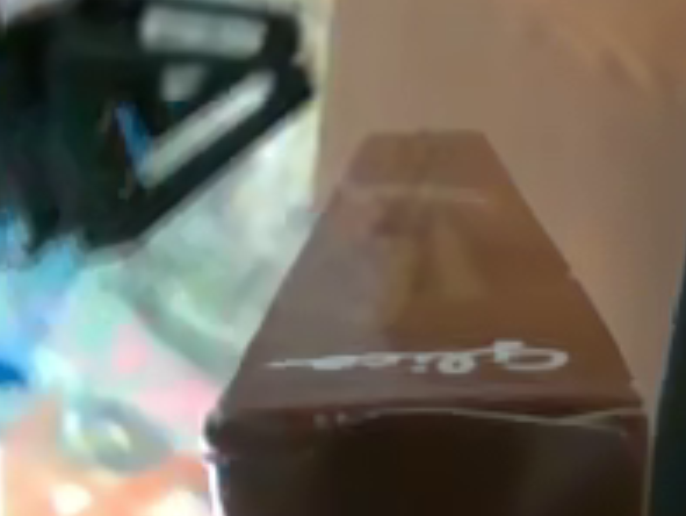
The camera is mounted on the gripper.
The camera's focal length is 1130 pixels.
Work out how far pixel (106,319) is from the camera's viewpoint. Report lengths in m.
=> About 1.329 m from the camera.
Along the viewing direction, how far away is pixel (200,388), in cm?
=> 140.2 cm from the camera.
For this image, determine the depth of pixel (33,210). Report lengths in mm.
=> The camera is 359 mm from pixel (33,210).
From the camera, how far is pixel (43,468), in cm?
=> Maybe 140.7 cm.
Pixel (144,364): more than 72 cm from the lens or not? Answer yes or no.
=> yes
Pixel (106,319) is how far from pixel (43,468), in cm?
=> About 22.2 cm.
